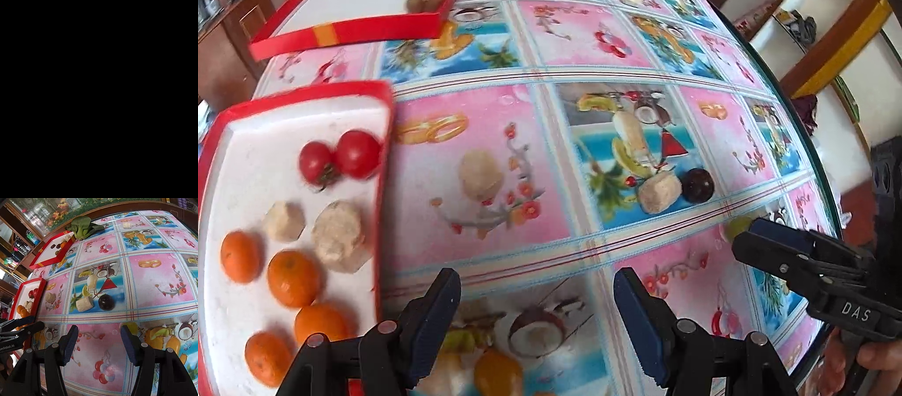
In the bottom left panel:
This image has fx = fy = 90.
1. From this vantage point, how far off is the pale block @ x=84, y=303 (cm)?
The pale block @ x=84, y=303 sits about 16.8 cm away.
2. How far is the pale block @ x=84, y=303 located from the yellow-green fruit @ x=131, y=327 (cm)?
Looks like 9.1 cm.
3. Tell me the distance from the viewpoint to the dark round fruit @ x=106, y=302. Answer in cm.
Maybe 15.2 cm.
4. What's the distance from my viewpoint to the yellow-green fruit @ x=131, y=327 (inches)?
Estimated at 5.5 in.
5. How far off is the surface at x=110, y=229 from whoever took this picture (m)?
Maybe 0.303 m.
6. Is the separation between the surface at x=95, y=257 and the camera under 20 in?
Yes.
